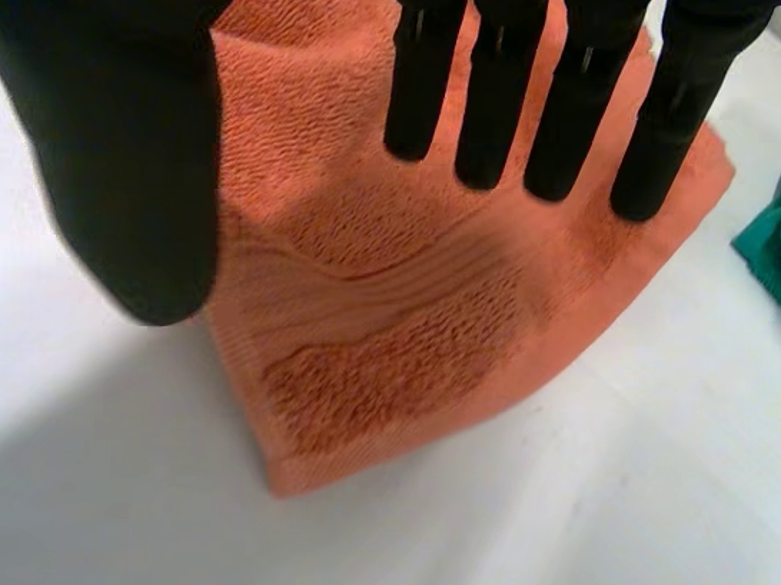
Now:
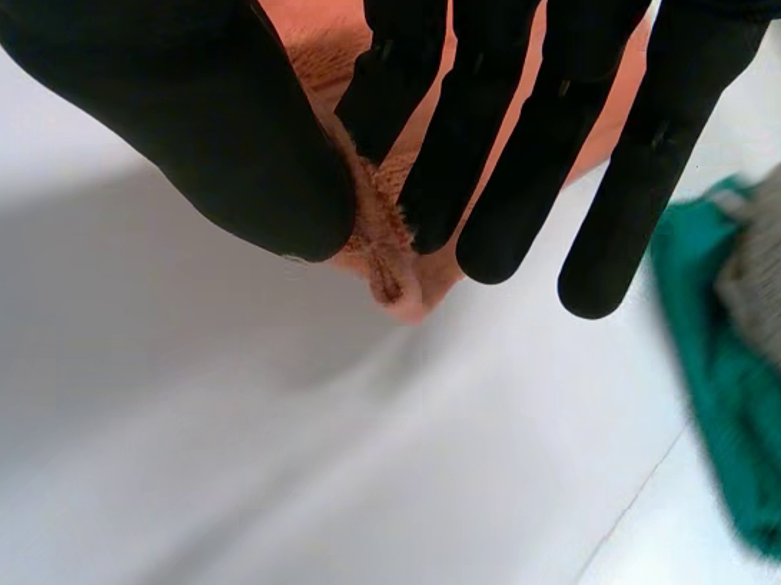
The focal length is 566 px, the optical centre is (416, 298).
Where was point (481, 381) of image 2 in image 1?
[682, 495]
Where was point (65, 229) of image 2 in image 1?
[214, 521]
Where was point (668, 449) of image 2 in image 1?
out of view
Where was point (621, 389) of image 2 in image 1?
out of view
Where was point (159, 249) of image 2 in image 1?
[316, 500]
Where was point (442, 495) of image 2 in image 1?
out of view
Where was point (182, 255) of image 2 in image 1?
[340, 495]
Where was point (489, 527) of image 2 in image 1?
out of view
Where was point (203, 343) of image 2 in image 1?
out of view
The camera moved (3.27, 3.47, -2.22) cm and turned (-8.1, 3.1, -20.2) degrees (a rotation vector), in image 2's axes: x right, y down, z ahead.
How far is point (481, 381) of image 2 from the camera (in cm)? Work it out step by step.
Match in image 1: (682, 495)
Lens distortion: small
Corrected for the turn = (682, 495) rotated by (8.1, -3.1, 20.2) degrees = (570, 476)
Parallax in y = 476 - 381 = 95 px
Pixels from centre = 476 - 298 = 178 px
Depth = (focal length * move down - pixels from centre * move ahead) / parallax = (566 * 3.47 - 178 * (-2.22)) / 95 = (1964.02 - (-395.16)) / 95 = 2359.18 / 95 = 24.8 cm
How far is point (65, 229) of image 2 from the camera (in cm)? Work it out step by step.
Match in image 1: (214, 521)
Lens distortion: small
Corrected for the turn = (214, 521) rotated by (8.1, -3.1, 20.2) degrees = (136, 352)
Parallax in y = 352 - 229 = 123 px
Pixels from centre = 352 - 298 = 54 px
Depth = (focal length * move down - pixels from centre * move ahead) / parallax = (566 * 3.47 - 54 * (-2.22)) / 123 = (1964.02 - (-119.88)) / 123 = 2083.9 / 123 = 16.9 cm
